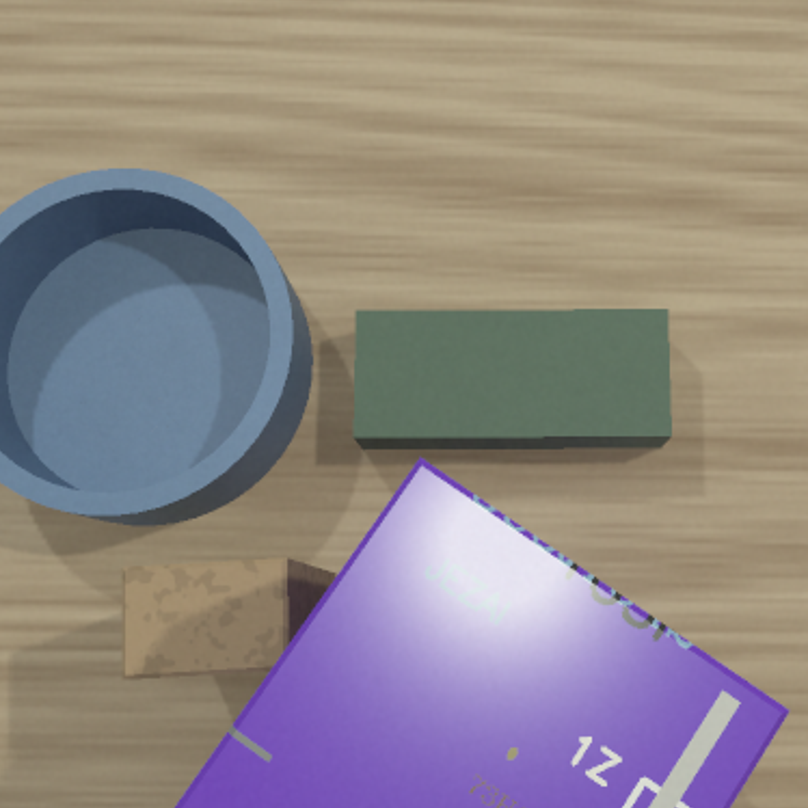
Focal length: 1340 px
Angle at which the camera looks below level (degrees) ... 80 degrees
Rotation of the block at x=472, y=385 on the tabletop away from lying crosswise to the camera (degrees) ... 1 degree
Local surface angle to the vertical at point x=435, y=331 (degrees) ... 90 degrees
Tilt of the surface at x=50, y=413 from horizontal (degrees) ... 0 degrees
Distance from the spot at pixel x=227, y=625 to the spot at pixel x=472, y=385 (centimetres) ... 8.1 cm
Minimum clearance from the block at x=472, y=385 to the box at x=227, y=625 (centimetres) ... 2.8 cm
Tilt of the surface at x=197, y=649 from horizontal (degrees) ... 0 degrees
